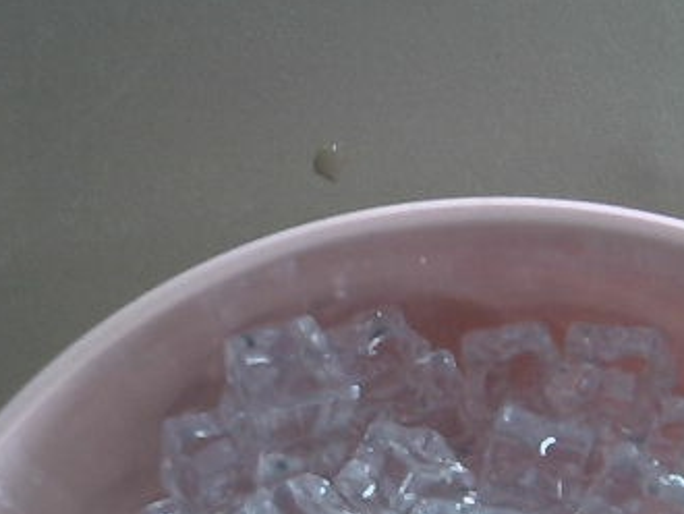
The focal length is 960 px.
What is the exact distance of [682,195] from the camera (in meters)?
0.241

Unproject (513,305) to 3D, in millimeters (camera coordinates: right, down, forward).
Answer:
(34, 10, 197)

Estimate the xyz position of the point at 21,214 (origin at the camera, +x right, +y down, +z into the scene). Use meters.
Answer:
(-0.082, -0.011, 0.242)

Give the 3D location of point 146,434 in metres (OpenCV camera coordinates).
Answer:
(-0.040, 0.036, 0.193)

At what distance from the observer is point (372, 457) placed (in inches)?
7.86

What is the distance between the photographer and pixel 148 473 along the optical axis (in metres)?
0.199

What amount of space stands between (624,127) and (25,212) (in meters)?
0.152

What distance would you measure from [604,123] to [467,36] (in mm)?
40

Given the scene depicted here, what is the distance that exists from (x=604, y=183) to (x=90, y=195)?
12.9 cm

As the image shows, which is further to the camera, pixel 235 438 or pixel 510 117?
pixel 510 117

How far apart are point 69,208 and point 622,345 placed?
5.41 inches

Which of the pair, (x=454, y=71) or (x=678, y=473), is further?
(x=454, y=71)

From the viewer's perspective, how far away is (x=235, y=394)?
7.74 inches

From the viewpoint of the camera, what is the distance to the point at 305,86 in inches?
9.51

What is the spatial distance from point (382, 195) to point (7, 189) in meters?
0.096

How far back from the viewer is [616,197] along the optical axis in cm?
24.1

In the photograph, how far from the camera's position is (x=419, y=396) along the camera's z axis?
0.660 feet

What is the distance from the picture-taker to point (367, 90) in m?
0.242

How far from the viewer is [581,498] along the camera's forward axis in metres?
0.199

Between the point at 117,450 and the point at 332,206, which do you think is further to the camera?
the point at 332,206

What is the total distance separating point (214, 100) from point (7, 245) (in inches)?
2.57
